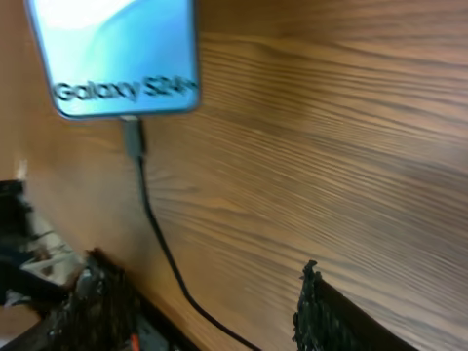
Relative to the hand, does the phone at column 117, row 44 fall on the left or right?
Left
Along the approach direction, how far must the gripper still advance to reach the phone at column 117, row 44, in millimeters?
About 89 millimeters
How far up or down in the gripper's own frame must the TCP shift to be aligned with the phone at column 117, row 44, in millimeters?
Up by 65 millimeters
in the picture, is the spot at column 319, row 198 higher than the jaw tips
Yes
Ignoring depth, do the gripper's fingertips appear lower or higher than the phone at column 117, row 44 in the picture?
Lower
